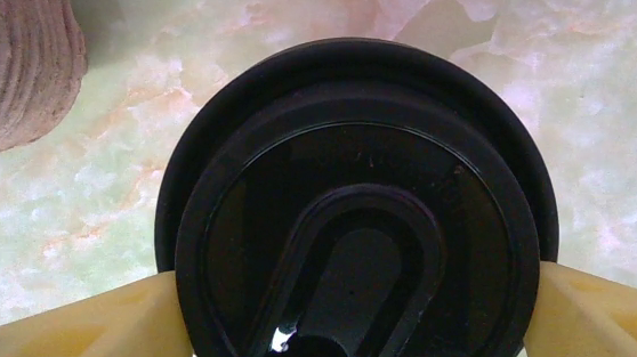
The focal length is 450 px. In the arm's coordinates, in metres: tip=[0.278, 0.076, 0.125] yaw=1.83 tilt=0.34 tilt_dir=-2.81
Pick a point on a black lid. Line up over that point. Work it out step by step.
Black lid: at (357, 230)
Going straight down, the gripper lands at: (357, 291)
Error right in the picture ≈ 0.001 m
Error up in the picture ≈ 0.016 m
Picture right, in the arm's axes = (cos(yaw), sin(yaw)) = (cos(1.83), sin(1.83)) = (-0.256, 0.967)
Picture up, in the arm's axes = (-sin(yaw), cos(yaw)) = (-0.967, -0.256)
Move = error right * picture right + error up * picture up = 0.001 * (-0.256, 0.967) + 0.016 * (-0.967, -0.256) = (-0.016, -0.003) m
Target = tip + move = (0.278, 0.076) + (-0.016, -0.003) = (0.262, 0.073) m
Length of the move = sqrt((-0.016)^2 + (-0.003)^2) = 0.016 m
Lined up before the move (within 0.02 m)? 0.016 < 0.02, so yes
